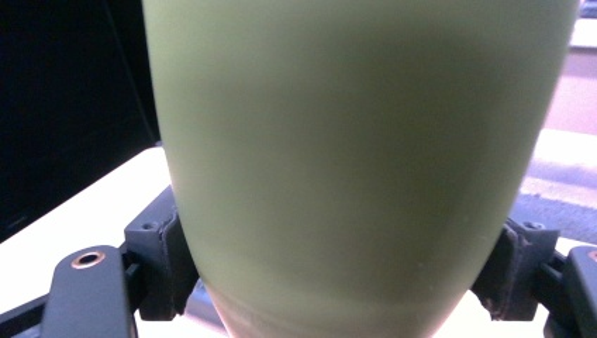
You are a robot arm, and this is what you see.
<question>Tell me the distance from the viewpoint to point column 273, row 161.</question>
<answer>Approximately 0.046 meters</answer>
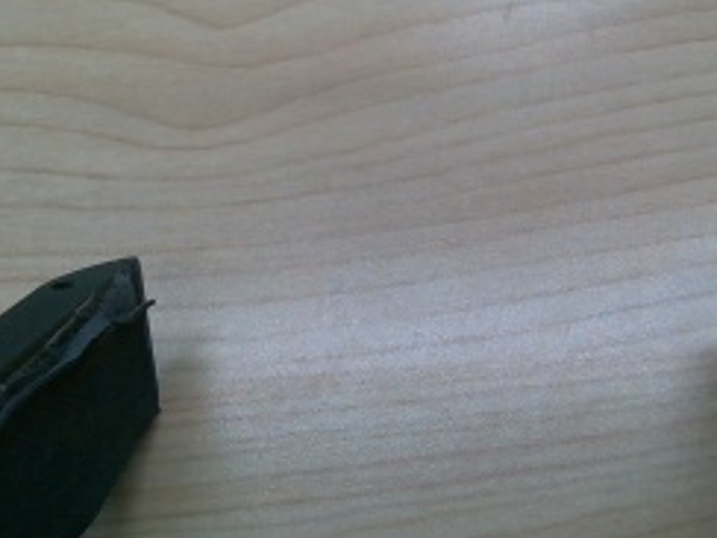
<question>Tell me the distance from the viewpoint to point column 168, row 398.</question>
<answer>Approximately 0.105 meters</answer>
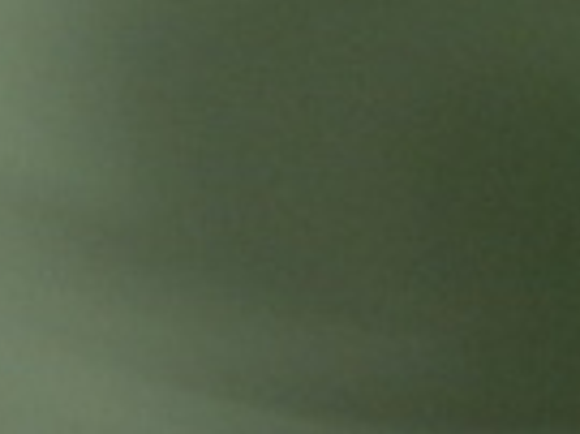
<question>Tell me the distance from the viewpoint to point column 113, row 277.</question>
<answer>Approximately 0.051 meters</answer>
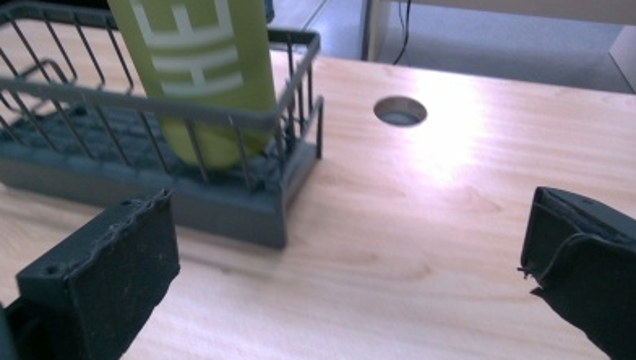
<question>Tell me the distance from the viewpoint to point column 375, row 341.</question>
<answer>Approximately 0.188 meters</answer>
